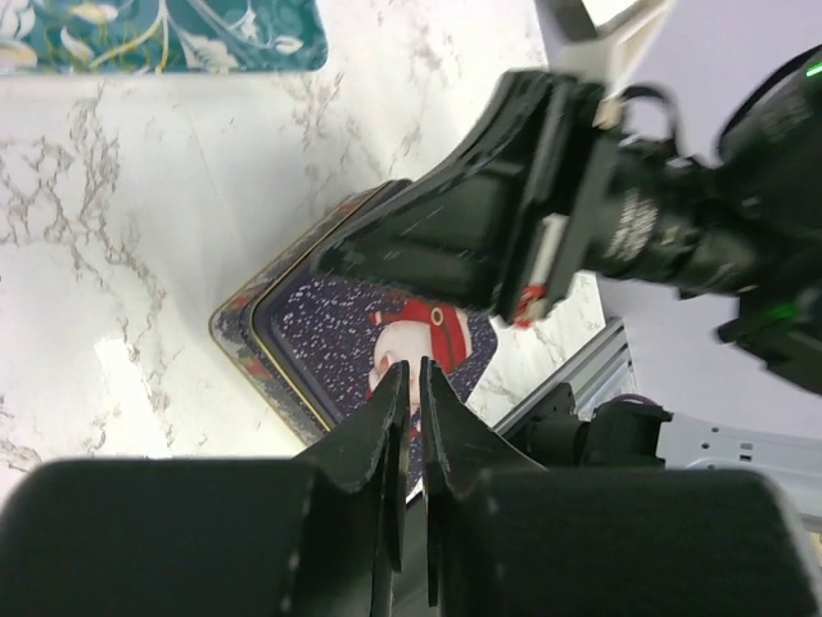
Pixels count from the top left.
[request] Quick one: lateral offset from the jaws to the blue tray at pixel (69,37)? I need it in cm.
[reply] Left: 18.5cm.
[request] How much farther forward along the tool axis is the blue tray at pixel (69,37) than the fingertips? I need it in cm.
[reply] About 20.3cm.
